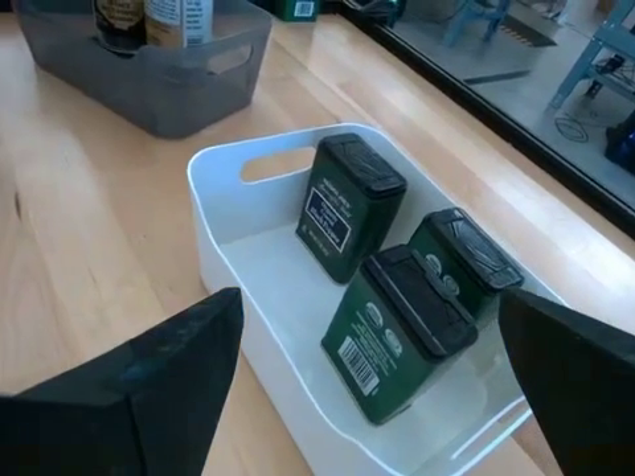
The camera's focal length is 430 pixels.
How should I move — left/right, up/down — so the gripper aims at the white tray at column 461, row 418?
right: 6.2 centimetres and down: 12.8 centimetres
The dark green squarish spice tin at column 355, row 187: how far in front of the fingers, along the direction the hand points?
14.6 centimetres
With 5 centimetres more along my pointing direction, would I still be short of the white tray? (yes/no)
yes
